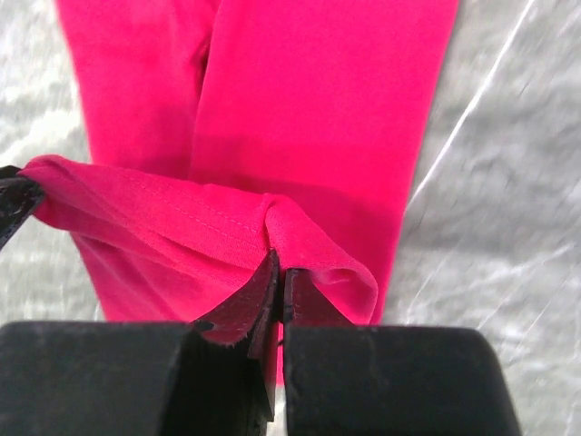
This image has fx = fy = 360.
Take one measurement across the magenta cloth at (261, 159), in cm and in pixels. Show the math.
Physical size ≈ 17.6 cm
Endpoints: (38, 157), (415, 161)
Size in the image = sqrt((415 - 38)^2 + (161 - 157)^2) = 377 px
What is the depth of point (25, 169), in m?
0.152
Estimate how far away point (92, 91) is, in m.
0.206
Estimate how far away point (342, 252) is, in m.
0.138
